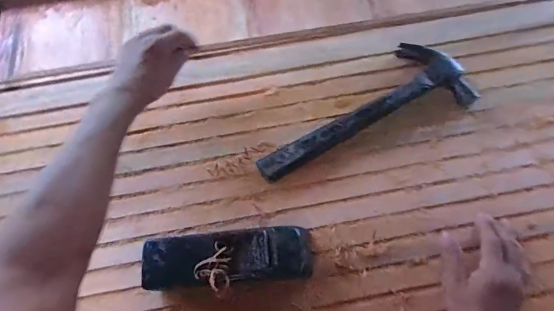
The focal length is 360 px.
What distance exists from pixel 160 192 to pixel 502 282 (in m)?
0.430

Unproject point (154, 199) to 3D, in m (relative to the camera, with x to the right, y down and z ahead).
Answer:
(-0.170, 0.060, 0.498)

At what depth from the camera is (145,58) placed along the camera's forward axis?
43.2 centimetres

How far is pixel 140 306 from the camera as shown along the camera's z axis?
17.70 inches

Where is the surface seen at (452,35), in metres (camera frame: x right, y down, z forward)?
(0.283, -0.194, 0.580)

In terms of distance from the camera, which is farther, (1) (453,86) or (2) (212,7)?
(2) (212,7)

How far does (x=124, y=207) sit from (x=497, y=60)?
0.591 metres

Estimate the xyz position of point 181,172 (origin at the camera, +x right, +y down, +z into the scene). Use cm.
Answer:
(-13.5, 2.4, 51.0)

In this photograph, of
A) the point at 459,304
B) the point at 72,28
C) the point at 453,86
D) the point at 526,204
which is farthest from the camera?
the point at 72,28

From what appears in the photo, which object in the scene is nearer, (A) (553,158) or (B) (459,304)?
(B) (459,304)

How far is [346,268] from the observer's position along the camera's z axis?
457mm

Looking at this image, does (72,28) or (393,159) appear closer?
(393,159)

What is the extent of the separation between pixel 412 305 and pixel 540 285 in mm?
156

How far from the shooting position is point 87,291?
1.480ft

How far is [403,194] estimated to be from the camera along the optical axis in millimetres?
494

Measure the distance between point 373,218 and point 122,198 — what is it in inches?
13.45

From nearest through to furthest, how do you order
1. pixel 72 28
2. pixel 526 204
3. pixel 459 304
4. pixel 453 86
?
pixel 459 304 < pixel 526 204 < pixel 453 86 < pixel 72 28

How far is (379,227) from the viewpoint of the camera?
475mm

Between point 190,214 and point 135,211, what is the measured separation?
0.247ft

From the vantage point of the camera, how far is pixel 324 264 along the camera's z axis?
453 millimetres

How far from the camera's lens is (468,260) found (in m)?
0.422

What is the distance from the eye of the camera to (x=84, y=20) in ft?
2.063

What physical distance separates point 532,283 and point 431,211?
138 millimetres
